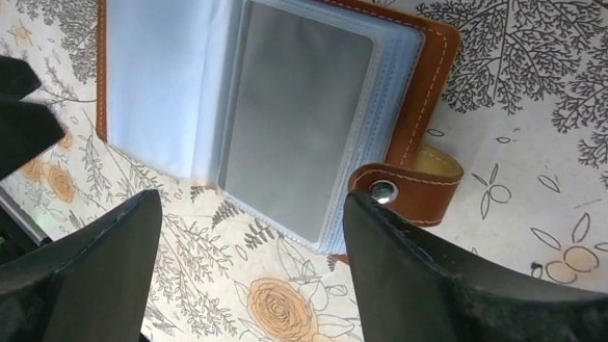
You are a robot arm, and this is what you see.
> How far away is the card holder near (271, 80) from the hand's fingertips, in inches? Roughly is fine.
2 in.
